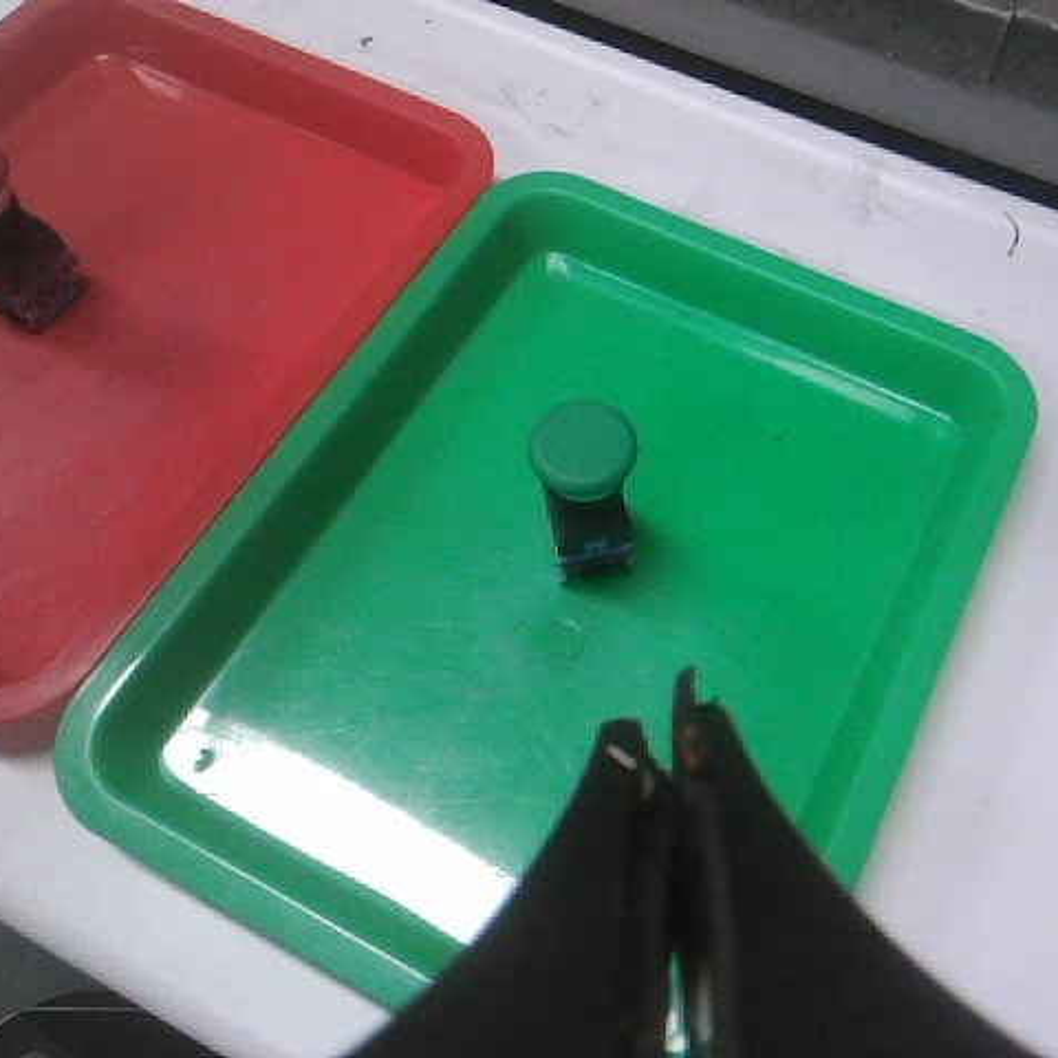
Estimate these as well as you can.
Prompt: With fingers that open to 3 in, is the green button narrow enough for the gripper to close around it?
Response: yes

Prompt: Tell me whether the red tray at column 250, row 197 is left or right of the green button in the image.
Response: left

